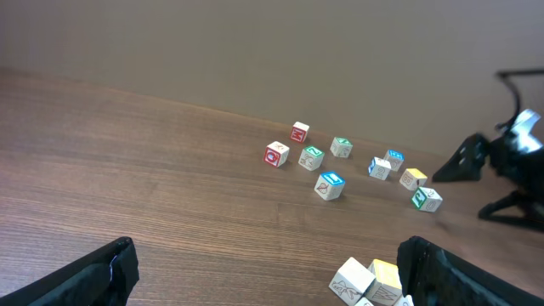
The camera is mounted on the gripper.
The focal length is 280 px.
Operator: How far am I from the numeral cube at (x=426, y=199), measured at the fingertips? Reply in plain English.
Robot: About 437 millimeters.
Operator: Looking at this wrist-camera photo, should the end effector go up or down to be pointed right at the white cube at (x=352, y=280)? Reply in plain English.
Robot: Needs to go down.
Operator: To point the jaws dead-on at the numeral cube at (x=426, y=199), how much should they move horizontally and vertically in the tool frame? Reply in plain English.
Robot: It's 251 millimeters to the right and 192 millimeters down.
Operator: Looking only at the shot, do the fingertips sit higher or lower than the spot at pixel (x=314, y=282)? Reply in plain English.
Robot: The fingertips are higher in the shot.
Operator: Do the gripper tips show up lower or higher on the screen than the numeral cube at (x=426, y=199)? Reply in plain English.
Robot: The gripper tips are lower in the photo.
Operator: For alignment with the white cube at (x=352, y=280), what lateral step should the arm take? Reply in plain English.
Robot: 78 millimeters to the right, more or less.
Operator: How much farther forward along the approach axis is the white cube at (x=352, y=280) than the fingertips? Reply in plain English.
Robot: That'd be 116 millimeters.
